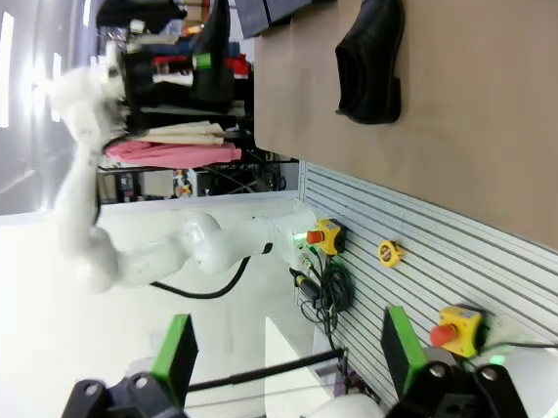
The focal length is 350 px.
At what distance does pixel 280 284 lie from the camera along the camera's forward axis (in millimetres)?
1521

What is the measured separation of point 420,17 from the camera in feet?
1.507

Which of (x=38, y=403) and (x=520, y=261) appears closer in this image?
(x=520, y=261)

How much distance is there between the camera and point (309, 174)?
1.151m

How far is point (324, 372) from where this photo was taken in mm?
991

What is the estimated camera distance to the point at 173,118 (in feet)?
6.407

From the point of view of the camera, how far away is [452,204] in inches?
18.17

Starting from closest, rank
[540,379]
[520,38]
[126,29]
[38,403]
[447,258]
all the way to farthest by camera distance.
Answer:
[520,38]
[540,379]
[447,258]
[38,403]
[126,29]

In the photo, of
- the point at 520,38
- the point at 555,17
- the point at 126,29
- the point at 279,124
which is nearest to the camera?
the point at 555,17

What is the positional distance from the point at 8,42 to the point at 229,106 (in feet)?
12.195

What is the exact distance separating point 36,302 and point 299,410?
3.504ft

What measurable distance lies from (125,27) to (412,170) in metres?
1.842

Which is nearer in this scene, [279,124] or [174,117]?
[279,124]

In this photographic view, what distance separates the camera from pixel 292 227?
3.520ft

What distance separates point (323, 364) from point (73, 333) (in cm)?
96.2

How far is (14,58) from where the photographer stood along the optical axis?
11.086 feet

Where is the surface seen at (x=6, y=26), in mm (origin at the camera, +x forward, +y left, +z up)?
(3097, 3468, 2336)

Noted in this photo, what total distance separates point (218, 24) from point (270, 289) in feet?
3.636

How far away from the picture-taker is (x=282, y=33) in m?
0.899

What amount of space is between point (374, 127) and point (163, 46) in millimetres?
1535

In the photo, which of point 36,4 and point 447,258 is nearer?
point 447,258

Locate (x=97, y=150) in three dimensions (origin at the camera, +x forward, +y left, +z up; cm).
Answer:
(69.4, 39.4, 12.7)

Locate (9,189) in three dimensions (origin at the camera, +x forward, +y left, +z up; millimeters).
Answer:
(3491, 3334, 254)
